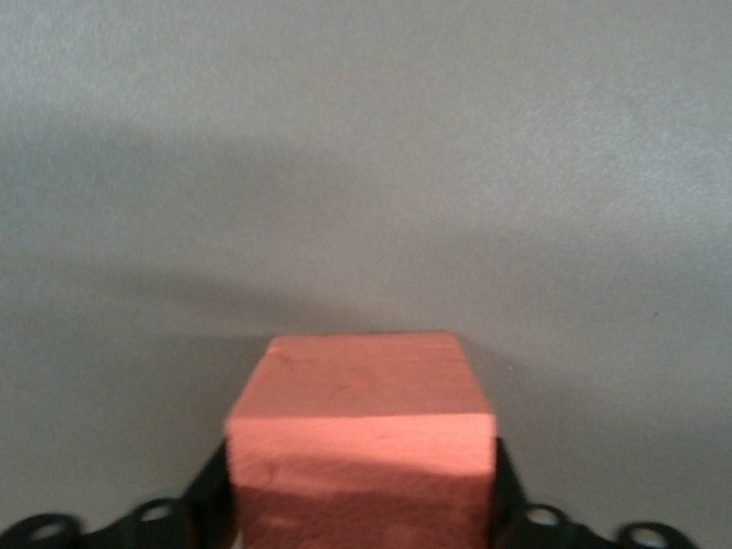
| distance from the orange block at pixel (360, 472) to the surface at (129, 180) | 112 mm |
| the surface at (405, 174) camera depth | 166 mm |
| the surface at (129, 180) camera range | 170 mm |
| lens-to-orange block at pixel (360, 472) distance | 122 mm |
